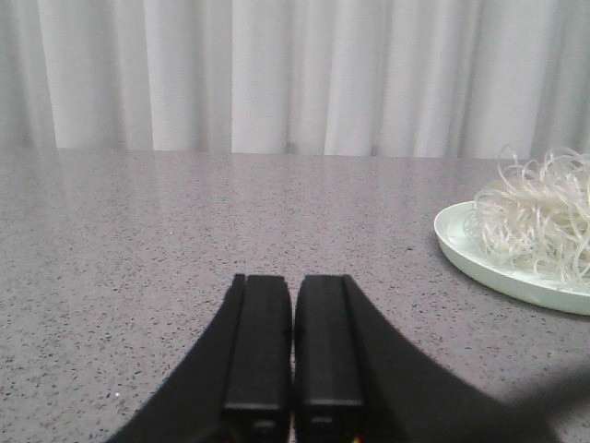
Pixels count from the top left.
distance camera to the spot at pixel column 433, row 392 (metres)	0.07
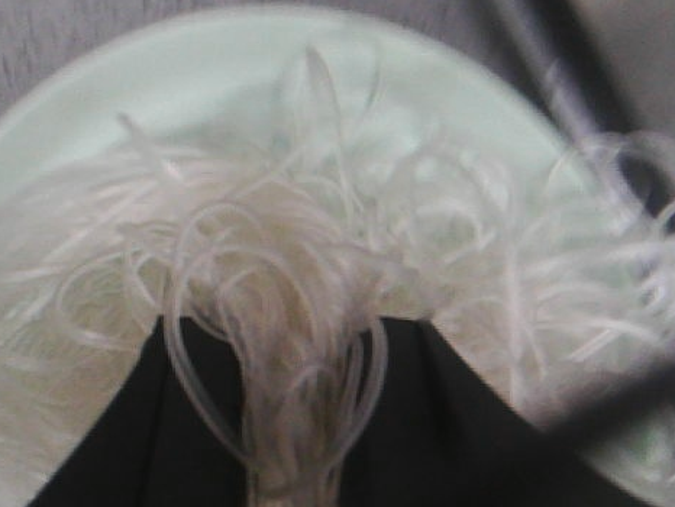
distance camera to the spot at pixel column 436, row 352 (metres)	0.10
